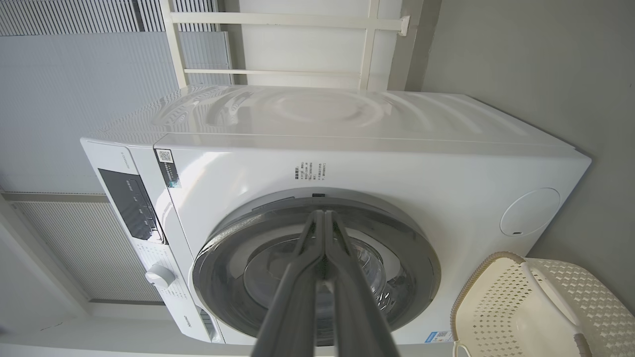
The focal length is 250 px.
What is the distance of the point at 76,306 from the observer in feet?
5.449

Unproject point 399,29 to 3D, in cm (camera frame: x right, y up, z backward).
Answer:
(30.5, 56.5, -90.9)

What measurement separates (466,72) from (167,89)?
1.154m

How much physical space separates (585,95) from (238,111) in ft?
1.910

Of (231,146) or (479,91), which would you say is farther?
(479,91)

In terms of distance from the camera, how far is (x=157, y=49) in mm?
983

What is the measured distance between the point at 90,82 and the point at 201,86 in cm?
85.0

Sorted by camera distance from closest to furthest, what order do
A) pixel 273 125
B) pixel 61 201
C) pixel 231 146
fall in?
1. pixel 231 146
2. pixel 273 125
3. pixel 61 201

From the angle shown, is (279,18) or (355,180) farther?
(279,18)

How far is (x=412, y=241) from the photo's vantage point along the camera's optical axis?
356mm

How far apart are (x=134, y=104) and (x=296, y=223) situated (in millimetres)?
1167

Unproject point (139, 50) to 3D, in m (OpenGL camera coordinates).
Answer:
(-0.748, 0.534, -0.982)

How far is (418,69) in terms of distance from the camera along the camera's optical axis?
89.2cm

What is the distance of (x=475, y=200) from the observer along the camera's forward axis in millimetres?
372

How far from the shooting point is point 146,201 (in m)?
0.382

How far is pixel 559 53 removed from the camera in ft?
1.346

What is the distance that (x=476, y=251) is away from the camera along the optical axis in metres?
0.430
